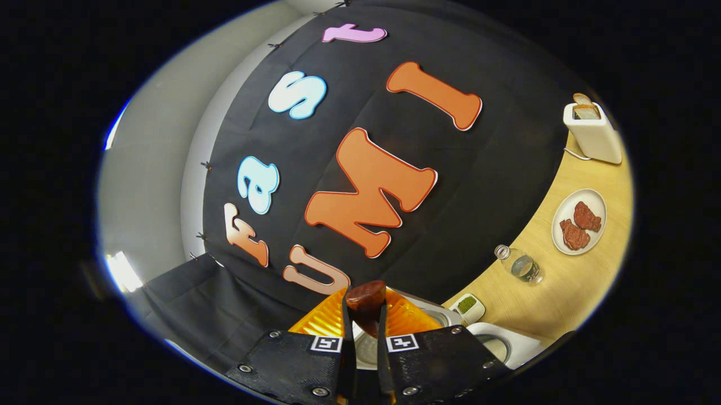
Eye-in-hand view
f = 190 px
From this vantage point, how far off is point column 298, row 268? Roughly is fine. about 71 cm
what is distance of point column 314, row 197 to the camera
Roughly is fine. about 57 cm
depth from camera for point column 501, row 284
Roughly is fine. about 40 cm
